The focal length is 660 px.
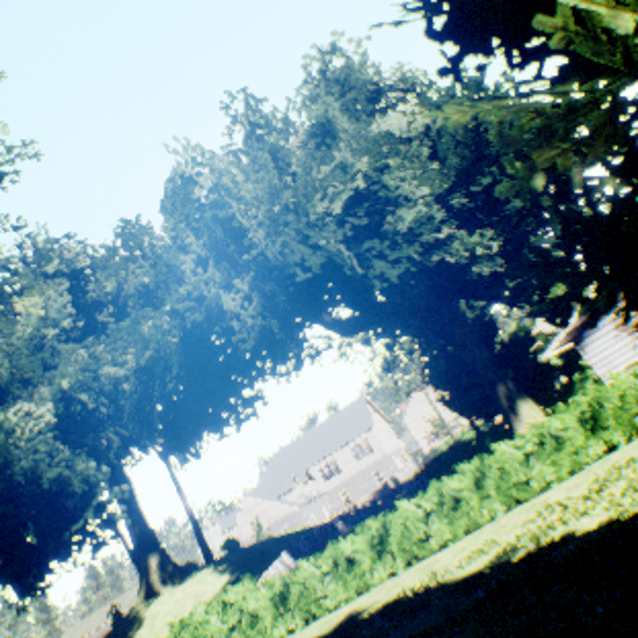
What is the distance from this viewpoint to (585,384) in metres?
51.5

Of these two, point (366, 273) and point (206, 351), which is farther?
point (206, 351)

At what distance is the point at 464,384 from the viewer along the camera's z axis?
57825mm

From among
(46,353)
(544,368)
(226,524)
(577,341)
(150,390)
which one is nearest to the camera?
(577,341)

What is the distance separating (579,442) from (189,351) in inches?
1109

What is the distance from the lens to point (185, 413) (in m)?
56.6

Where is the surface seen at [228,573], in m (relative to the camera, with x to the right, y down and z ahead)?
(-6.90, 17.69, 49.14)

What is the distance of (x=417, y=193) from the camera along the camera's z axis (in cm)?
3107

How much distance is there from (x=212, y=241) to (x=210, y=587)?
25.4 metres

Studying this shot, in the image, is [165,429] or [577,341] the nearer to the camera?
[577,341]

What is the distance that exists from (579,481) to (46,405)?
2912 cm

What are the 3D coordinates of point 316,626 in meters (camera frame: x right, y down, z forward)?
(-0.39, 10.52, 25.02)

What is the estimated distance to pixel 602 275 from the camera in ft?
30.9

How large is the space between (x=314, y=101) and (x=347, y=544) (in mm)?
27869

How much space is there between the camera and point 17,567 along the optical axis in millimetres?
37462

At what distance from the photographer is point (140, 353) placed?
149 ft

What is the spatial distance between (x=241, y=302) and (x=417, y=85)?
20962 mm

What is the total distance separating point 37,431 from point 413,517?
2306cm

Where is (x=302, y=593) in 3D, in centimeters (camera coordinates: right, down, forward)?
(-92, 1001, 2639)

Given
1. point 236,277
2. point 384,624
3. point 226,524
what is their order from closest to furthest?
1. point 384,624
2. point 236,277
3. point 226,524

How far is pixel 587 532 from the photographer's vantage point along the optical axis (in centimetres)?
1620

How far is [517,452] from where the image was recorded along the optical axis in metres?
24.7

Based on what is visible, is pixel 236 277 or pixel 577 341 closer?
pixel 577 341
